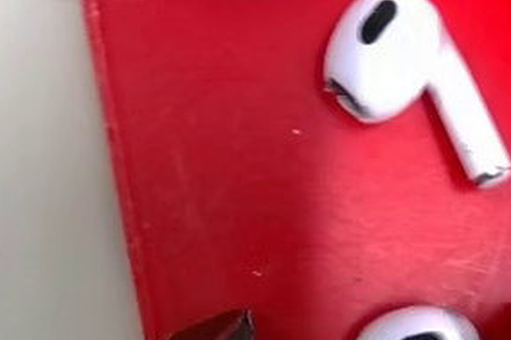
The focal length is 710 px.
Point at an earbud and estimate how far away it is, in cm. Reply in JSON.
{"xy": [394, 51], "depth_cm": 10.2}
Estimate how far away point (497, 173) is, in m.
0.11
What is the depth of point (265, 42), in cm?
11.1
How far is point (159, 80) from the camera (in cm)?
11.1
